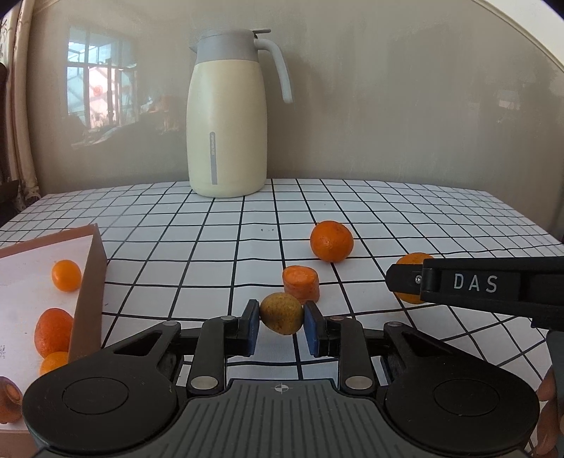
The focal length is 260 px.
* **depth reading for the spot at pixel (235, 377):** 14.5 centimeters.
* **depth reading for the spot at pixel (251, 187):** 41.0 centimeters.
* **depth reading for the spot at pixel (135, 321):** 17.6 centimeters.
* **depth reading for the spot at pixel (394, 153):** 51.4 centimeters.
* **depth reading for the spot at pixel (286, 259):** 25.9 centimeters.
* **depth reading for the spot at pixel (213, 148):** 35.4 centimeters.
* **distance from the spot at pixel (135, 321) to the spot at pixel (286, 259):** 15.1 centimeters.
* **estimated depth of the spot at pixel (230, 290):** 21.7 centimeters.
